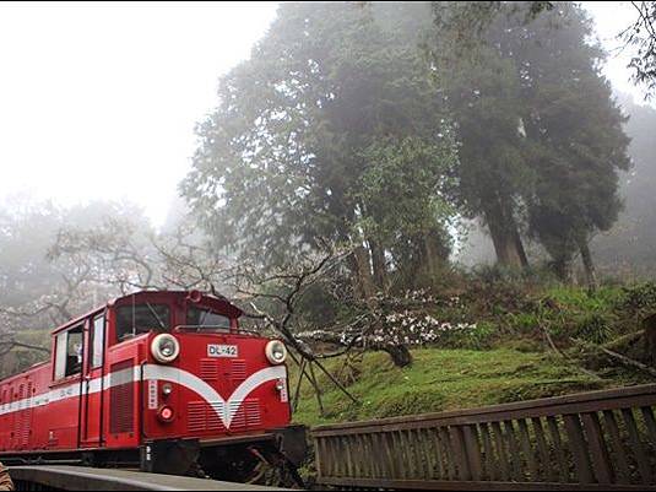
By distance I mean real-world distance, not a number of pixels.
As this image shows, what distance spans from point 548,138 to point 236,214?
471 inches

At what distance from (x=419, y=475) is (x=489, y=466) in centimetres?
60

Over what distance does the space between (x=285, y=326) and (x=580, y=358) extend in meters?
4.42

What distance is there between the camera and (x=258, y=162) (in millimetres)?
15069

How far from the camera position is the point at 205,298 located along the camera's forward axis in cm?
723

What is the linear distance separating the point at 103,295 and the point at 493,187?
24376 millimetres

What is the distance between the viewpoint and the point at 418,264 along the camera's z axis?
15509 millimetres

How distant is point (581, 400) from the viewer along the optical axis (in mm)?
3528

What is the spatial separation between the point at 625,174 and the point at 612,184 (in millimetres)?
23545

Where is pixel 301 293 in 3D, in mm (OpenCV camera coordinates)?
(-626, 1107, 12280)

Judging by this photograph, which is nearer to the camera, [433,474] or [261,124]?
[433,474]

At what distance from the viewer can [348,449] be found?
4852 mm

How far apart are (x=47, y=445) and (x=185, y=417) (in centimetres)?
310

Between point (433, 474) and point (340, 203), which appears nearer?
point (433, 474)

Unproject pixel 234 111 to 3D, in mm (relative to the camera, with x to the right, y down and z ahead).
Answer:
(-2955, -4276, 16763)

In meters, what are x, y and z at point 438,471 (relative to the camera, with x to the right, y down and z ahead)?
(0.88, 1.79, 4.23)

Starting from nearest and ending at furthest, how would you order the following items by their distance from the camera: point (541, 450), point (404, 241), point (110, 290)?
point (541, 450) < point (404, 241) < point (110, 290)

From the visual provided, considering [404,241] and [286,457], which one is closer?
[286,457]

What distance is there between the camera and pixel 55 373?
764cm

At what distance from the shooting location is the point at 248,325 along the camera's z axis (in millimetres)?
12578

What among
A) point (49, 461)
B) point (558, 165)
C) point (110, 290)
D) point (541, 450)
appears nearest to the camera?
point (541, 450)

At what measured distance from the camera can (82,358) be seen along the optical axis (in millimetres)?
6980

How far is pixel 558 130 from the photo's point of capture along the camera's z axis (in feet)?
64.3
